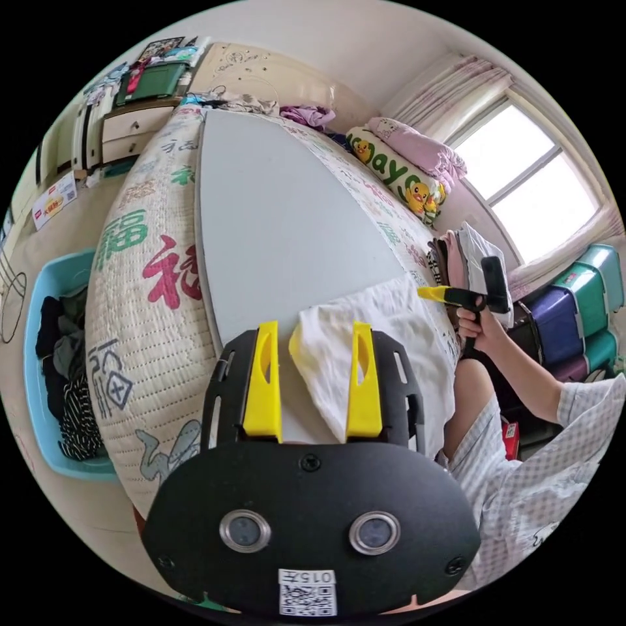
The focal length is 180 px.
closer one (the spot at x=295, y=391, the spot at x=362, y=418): the spot at x=362, y=418
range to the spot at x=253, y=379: 78 millimeters
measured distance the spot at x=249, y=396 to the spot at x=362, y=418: 47 millimeters
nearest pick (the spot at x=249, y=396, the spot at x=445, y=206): the spot at x=249, y=396
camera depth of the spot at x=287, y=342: 188 millimeters
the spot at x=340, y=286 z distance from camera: 269 millimeters
